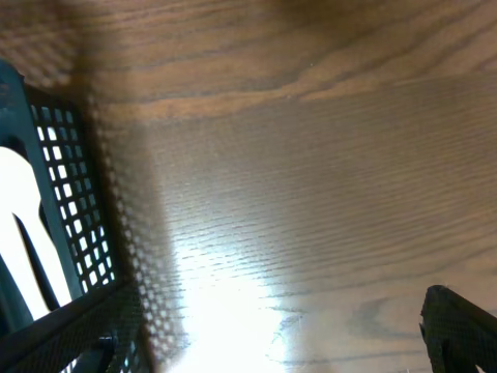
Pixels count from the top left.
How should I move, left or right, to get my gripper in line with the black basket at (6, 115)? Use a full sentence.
Relative to the end effector, the black basket falls on the left.
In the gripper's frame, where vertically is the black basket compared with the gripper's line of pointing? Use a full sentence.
The end-effector-frame vertical offset from the gripper line to the black basket comes out to 0.6 inches up.
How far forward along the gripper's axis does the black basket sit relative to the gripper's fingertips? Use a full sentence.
Along the tool axis, the black basket sits beyond the tool tip by 6.9 inches.
